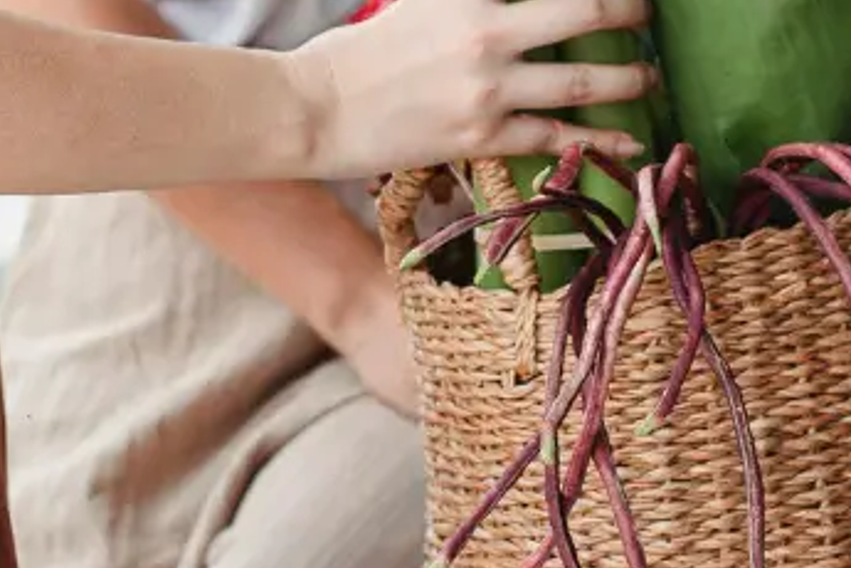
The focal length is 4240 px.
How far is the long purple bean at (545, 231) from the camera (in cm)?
185.5
